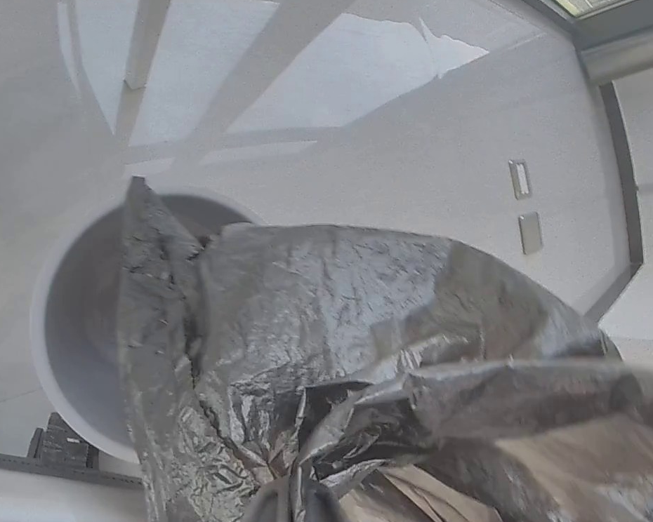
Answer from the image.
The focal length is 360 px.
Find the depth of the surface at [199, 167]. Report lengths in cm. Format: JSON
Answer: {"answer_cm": 51.7}
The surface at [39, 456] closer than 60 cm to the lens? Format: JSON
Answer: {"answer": true}
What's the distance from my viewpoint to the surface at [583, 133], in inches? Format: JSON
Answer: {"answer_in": 59.8}
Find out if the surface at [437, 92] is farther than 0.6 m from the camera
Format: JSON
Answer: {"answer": true}
